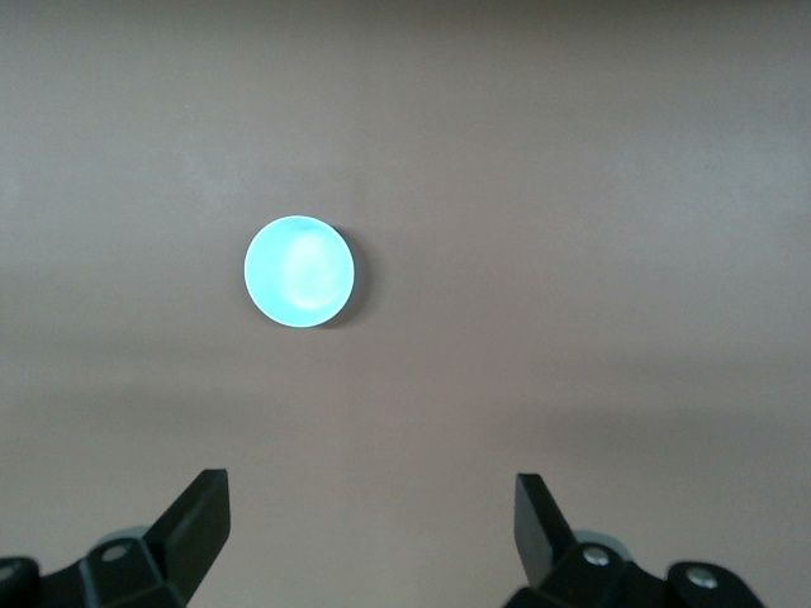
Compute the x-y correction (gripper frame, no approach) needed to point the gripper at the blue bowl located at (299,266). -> Left by 11.1 cm, up by 5.8 cm.
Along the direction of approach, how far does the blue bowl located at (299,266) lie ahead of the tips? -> 41.3 cm.
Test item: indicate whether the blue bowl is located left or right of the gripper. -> Left.
